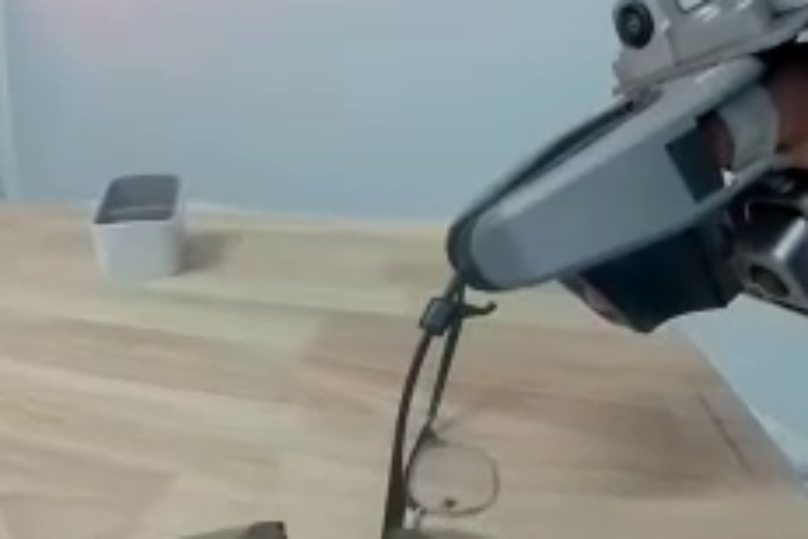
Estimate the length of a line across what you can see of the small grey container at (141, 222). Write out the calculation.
Actual size ~ 9.2 cm
Opposite edges: (92, 229), (180, 229)
Apparent size = 180 - 92 = 88 px
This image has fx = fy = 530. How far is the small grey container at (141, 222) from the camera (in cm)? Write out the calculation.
Distance = focal length * actual size / apparent size = 530 * 9.2 / 88 = 55.4 cm
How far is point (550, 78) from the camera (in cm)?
102.5
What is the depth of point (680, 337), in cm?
42.2
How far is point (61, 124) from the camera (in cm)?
127.8
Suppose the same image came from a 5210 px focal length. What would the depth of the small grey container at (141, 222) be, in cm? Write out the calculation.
Distance = focal length * actual size / apparent size = 5210 * 9.2 / 88 = 544.7 cm
